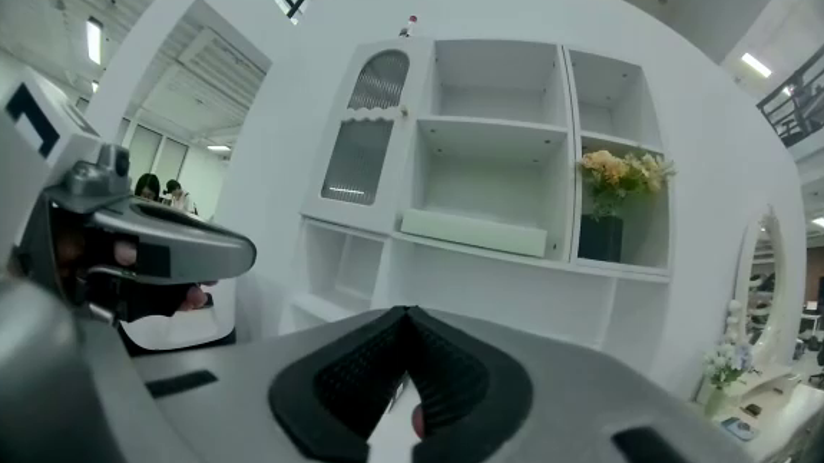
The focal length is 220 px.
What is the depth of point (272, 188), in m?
1.013
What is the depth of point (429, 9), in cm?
99.5
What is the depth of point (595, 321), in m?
0.501
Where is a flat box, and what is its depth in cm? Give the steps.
Position in the image: (475, 232)
Edges: (402, 219), (545, 245)
Apparent size = √((545 - 402)² + (245 - 219)²) = 145 px
Actual size ≈ 31.8 cm
Distance from the camera = focal length · actual size / apparent size = 220 · 31.8 / 145 = 48.2 cm
